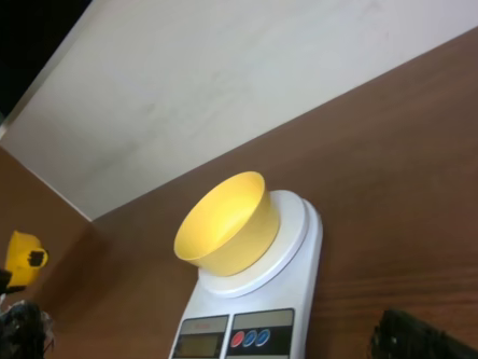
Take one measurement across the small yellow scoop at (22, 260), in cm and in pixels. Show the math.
Physical size: about 4.6 cm
Edge pixels: (6, 258), (46, 264)
Size in the image = sqrt((46 - 6)^2 + (264 - 258)^2) = 40 px
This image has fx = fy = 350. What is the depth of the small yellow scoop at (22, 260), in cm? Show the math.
Distance from the camera = focal length * physical size / size in the image = 350 * 4.6 / 40 = 40.2 cm
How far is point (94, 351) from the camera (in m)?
0.505
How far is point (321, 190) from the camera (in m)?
0.426
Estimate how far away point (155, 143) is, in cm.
81.3
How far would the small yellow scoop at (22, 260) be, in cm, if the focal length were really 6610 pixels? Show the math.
Distance from the camera = focal length * physical size / size in the image = 6610 * 4.6 / 40 = 760.1 cm
